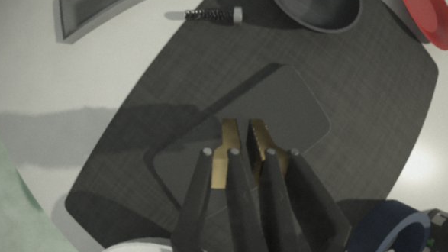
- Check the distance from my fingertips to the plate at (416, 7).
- roughly 0.314 m
